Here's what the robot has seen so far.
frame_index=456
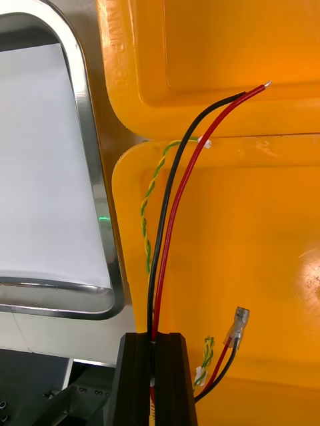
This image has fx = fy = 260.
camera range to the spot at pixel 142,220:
6.1 in.
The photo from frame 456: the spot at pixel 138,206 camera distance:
5.9 in.
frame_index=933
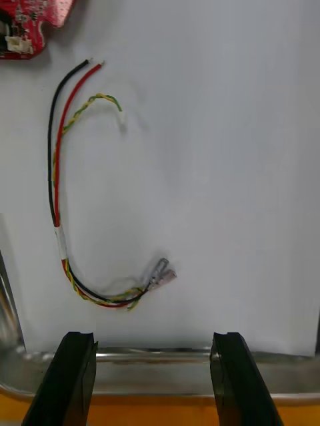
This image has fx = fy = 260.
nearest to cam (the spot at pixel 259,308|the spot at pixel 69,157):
The spot at pixel 69,157.
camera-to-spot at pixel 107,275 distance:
7.1 in.
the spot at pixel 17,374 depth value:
7.5 in.
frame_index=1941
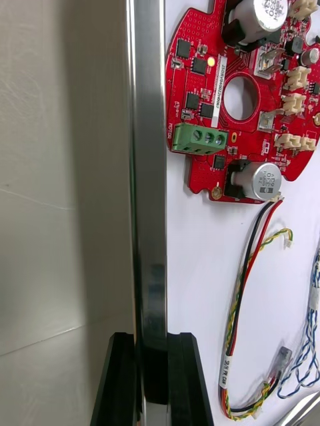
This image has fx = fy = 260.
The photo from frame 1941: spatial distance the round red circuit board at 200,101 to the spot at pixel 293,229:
4.7 in.
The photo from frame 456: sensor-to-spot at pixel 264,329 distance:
10.2 in.
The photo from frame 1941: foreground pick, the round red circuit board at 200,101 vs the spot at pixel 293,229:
The round red circuit board at 200,101.
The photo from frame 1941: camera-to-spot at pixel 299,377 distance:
8.8 in.
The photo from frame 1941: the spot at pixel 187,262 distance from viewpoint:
5.3 in.
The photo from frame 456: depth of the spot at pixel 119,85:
4.9 in.
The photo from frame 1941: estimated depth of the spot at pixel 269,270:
6.8 in.
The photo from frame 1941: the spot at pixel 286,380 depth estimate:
8.4 in.
